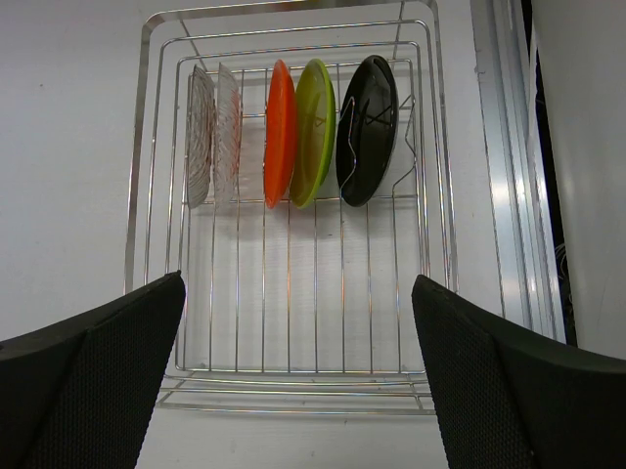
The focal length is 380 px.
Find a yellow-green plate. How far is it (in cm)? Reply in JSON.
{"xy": [315, 132], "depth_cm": 36.3}
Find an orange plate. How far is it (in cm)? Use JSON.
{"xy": [280, 132], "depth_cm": 34.2}
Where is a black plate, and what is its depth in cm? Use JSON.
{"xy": [368, 132], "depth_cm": 37.6}
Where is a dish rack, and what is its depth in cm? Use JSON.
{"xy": [303, 373], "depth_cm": 44.2}
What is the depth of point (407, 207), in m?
0.457
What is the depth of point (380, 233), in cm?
45.6
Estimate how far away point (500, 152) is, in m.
0.473
